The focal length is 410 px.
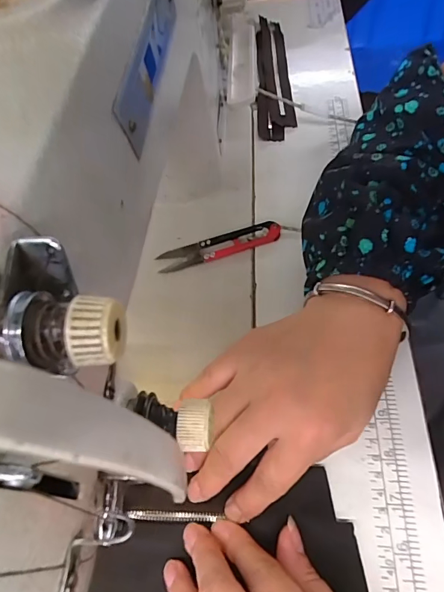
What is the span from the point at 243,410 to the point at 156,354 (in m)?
0.108

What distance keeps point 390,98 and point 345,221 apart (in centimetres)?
11.9

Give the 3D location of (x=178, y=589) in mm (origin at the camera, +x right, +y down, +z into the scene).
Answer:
(-23, 159, 223)

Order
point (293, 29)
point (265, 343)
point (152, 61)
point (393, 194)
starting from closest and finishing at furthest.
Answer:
1. point (152, 61)
2. point (265, 343)
3. point (393, 194)
4. point (293, 29)

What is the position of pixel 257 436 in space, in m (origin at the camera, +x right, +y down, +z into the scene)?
(0.019, 0.075, 0.220)

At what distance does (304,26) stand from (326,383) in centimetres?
46.3

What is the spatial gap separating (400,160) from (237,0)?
0.587 feet

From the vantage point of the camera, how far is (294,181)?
1.278 ft

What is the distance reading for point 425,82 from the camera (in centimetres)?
30.0

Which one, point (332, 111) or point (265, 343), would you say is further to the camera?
point (332, 111)

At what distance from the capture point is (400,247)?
0.247 meters

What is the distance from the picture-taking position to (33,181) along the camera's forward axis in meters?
0.106

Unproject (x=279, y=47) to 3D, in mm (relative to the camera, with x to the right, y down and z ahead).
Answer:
(66, -284, 471)

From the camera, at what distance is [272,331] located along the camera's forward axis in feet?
0.798

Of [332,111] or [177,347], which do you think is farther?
[332,111]

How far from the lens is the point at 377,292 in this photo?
0.801 feet

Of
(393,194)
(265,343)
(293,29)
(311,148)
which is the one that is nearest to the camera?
(265,343)

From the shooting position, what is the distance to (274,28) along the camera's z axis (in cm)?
48.9

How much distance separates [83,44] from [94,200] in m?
0.053

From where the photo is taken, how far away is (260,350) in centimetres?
23.4

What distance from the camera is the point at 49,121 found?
4.66 inches

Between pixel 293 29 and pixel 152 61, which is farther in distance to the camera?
pixel 293 29

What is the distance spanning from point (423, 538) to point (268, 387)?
0.134m
